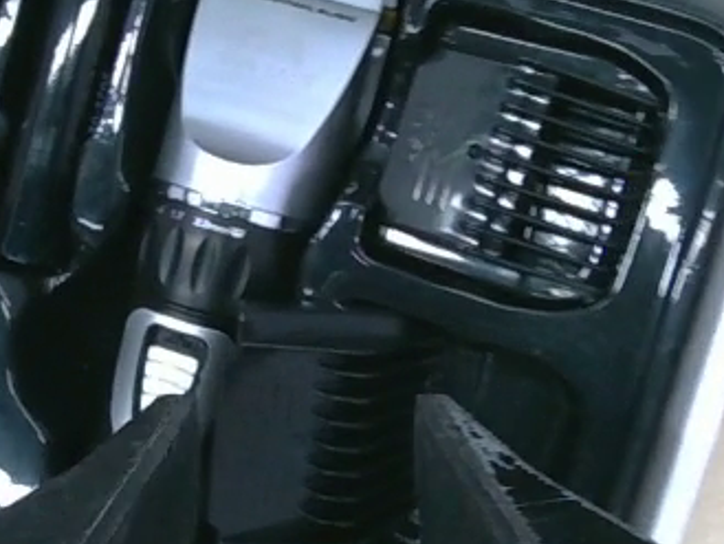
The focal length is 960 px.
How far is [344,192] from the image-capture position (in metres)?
0.196

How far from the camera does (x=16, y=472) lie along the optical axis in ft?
0.643

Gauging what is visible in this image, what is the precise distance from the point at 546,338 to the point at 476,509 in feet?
0.314

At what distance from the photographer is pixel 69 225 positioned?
19.8 centimetres

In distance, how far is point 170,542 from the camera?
11.1cm

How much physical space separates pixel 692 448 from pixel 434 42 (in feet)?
0.302

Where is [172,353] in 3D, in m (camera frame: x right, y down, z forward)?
(-0.039, 0.017, 0.194)

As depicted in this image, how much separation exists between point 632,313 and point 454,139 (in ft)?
0.159

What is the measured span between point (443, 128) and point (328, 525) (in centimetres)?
8.2

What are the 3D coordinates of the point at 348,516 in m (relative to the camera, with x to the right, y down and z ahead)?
(-0.003, 0.048, 0.190)

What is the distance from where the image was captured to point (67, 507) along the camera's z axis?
0.305 feet

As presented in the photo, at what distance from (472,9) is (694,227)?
2.36 inches

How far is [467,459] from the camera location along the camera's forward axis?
0.111m

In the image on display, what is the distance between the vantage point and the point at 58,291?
0.647ft

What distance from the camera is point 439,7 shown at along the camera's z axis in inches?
7.48

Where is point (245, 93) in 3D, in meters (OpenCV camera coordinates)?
(-0.024, -0.037, 0.196)

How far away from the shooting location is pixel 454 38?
0.192m
